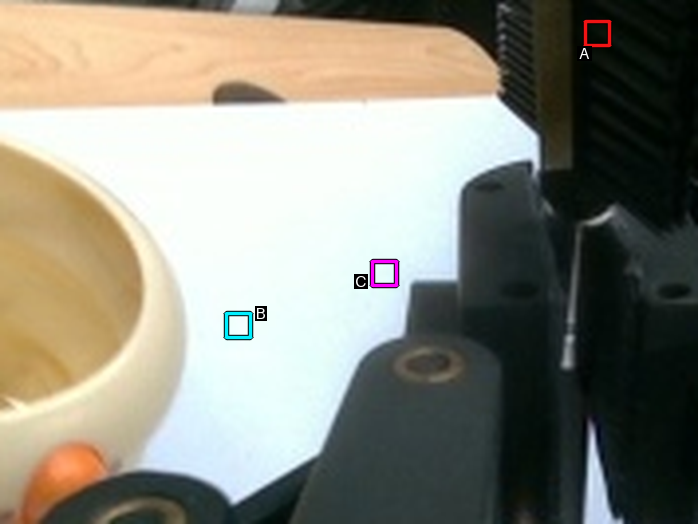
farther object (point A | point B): point B
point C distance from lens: 40 centimeters
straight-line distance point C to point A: 32 centimeters
